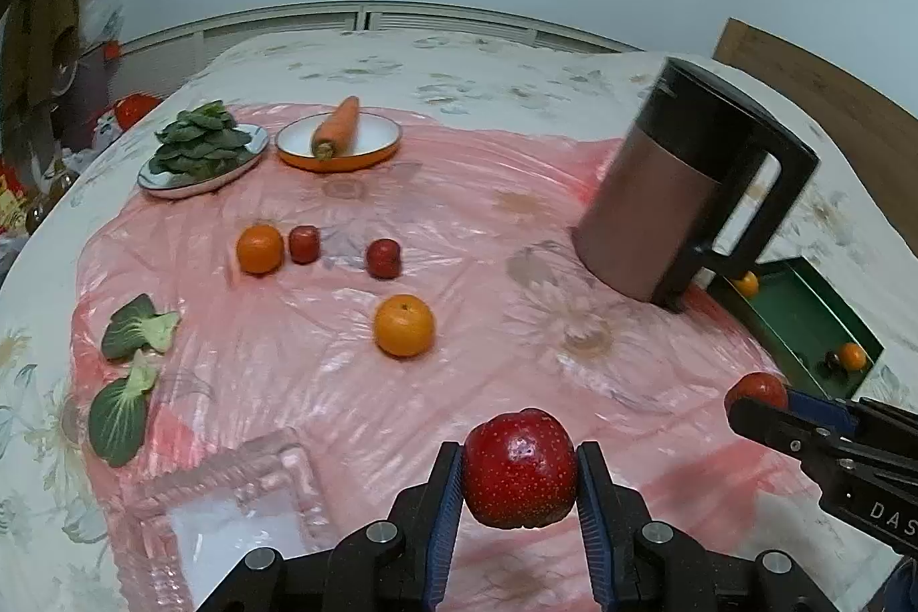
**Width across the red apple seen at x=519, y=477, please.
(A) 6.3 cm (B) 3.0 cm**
B

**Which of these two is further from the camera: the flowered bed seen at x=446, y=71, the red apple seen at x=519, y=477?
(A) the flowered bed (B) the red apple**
A

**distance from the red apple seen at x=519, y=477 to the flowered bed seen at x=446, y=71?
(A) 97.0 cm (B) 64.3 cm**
A

